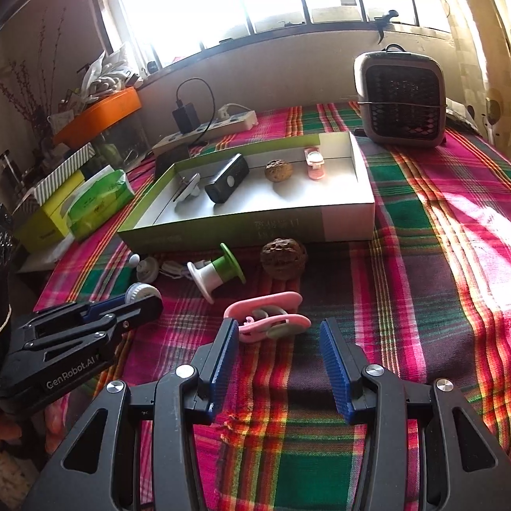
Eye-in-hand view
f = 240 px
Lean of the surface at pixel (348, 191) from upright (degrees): 88
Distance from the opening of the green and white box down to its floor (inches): 1.4
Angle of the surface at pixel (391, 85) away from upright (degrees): 5
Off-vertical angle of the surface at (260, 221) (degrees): 1
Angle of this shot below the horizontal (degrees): 44
